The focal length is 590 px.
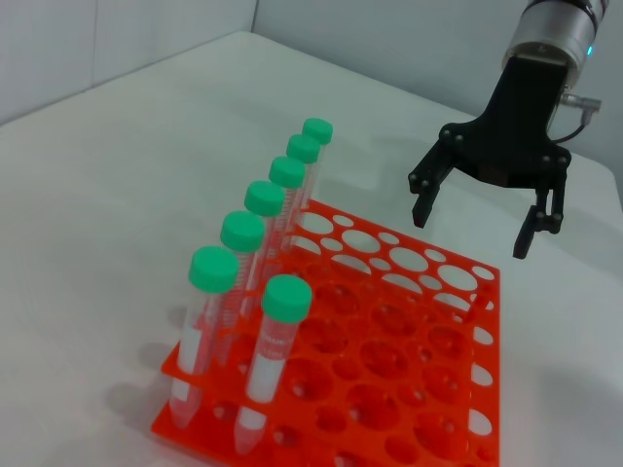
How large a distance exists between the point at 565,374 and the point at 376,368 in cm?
19.3

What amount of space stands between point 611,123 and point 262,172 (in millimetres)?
547

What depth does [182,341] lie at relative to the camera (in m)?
0.281

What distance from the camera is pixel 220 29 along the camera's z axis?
840mm

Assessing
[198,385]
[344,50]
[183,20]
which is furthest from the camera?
[344,50]

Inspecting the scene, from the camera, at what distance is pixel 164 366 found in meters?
0.288

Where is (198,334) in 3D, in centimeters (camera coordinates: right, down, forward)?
(-4.9, 4.5, 27.4)

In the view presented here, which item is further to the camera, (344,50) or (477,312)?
(344,50)

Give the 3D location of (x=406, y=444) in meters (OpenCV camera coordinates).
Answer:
(0.049, 0.102, 0.291)

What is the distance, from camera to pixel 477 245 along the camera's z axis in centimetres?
57.0

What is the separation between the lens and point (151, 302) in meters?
0.396

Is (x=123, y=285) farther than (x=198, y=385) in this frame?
Yes

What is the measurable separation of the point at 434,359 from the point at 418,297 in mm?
61

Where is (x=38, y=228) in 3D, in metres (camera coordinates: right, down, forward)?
(-0.189, -0.006, 0.425)

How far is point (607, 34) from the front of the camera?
78.5 cm

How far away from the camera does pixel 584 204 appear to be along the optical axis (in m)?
0.716

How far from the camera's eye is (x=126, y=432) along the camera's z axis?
0.314 metres

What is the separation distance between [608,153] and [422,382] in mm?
674

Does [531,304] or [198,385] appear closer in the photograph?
[198,385]

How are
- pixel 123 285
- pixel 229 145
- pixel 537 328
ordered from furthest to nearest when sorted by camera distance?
pixel 229 145 → pixel 537 328 → pixel 123 285

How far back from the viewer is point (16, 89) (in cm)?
52.7

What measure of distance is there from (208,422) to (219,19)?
64.7cm

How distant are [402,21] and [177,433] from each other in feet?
2.331
